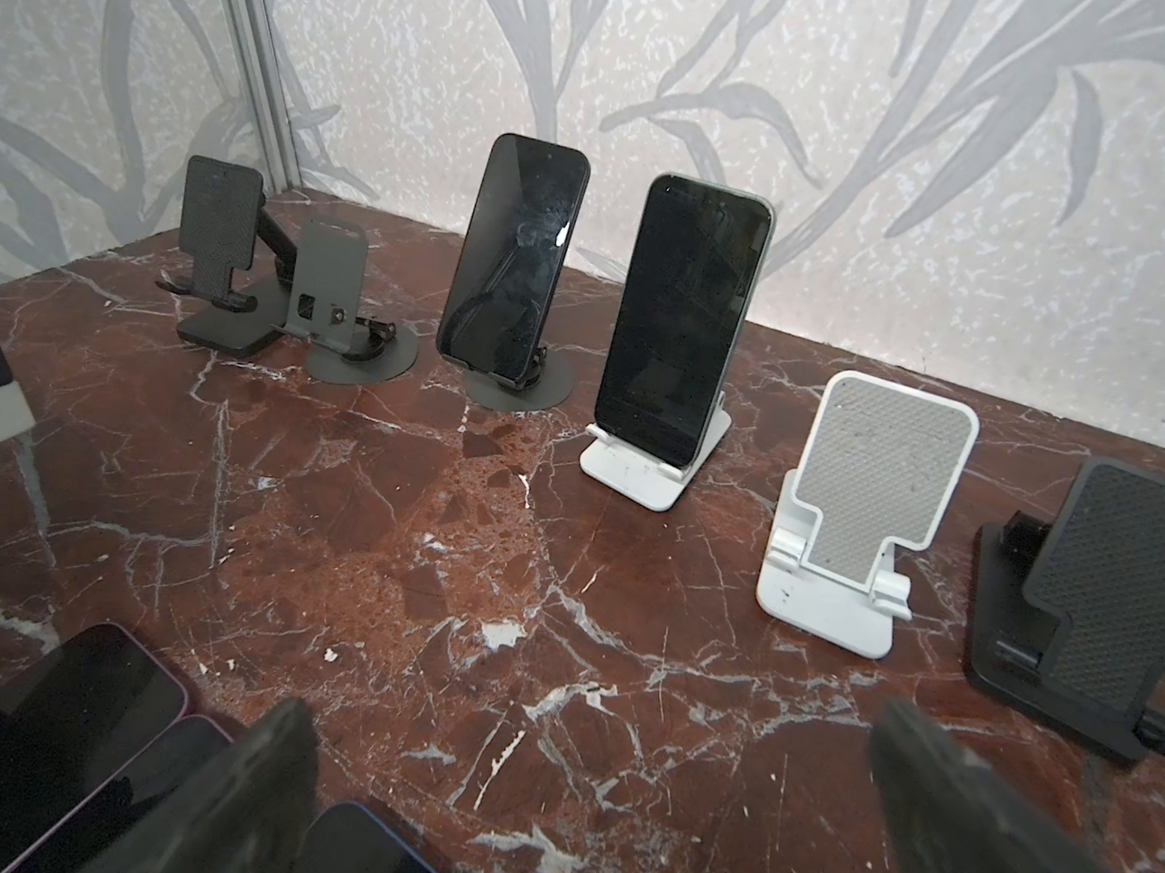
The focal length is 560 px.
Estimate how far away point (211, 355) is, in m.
0.428
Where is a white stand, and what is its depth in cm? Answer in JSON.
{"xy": [620, 465], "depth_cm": 35.5}
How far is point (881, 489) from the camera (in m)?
0.269
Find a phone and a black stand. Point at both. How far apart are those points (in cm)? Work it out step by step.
Phone: pixel (703, 238), depth ≈ 29.6 cm
Black stand: pixel (1128, 593), depth ≈ 23.3 cm
Offset in the image plane ≈ 22.7 cm
Depth offset = 29.6 − 23.3 = 6.3 cm
Total distance = √(offset in the image plane² + depth offset²) = √(22.7² + 6.3²) = 23.6 cm
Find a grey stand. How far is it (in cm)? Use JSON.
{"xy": [549, 393], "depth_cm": 42.3}
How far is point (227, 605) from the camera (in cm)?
27.3
